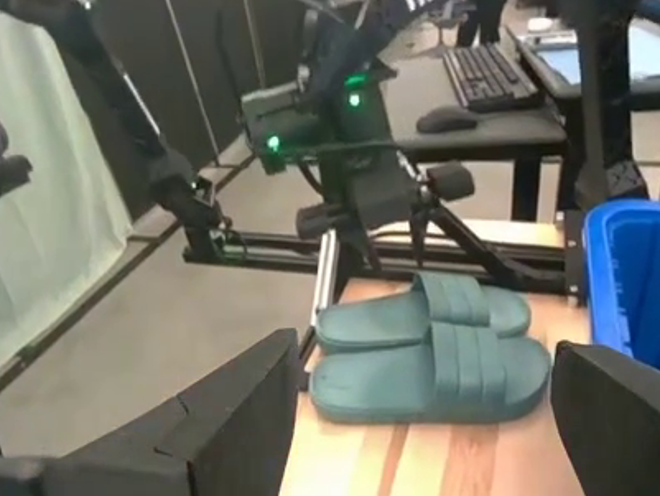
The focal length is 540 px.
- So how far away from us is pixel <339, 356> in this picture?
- approx. 61.2 cm
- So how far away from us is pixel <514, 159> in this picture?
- approx. 98.1 cm
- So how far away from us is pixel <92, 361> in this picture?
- approx. 203.1 cm
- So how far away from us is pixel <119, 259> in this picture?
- approx. 261.1 cm
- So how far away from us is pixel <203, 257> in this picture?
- approx. 85.8 cm
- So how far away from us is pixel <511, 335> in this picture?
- approx. 59.5 cm
